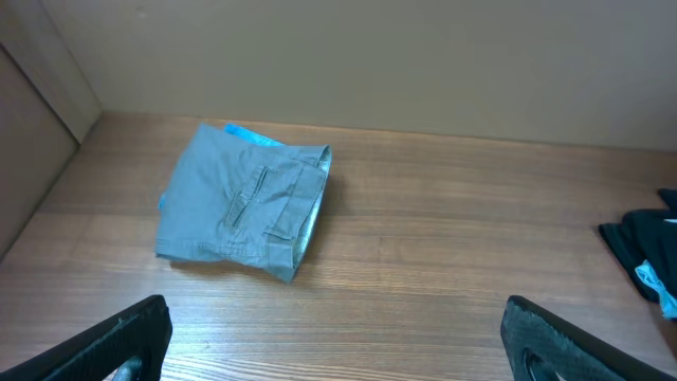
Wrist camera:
[INFO] the spot at pixel (207, 62) depth value: 0.668 meters
[INFO] straight-line distance the spot at pixel (207, 62) to the spot at pixel (587, 195): 0.820 meters
[INFO] the spot at pixel (587, 195) camera distance: 0.711 meters
[INFO] shallower of the spot at pixel (495, 29) and the spot at pixel (145, 360): the spot at pixel (145, 360)
[INFO] the spot at pixel (419, 310) depth value: 0.550 meters
[INFO] the spot at pixel (267, 214) depth from viewpoint: 0.557 meters
[INFO] Distance (the spot at pixel (495, 29), the spot at pixel (145, 360)): 0.674 meters
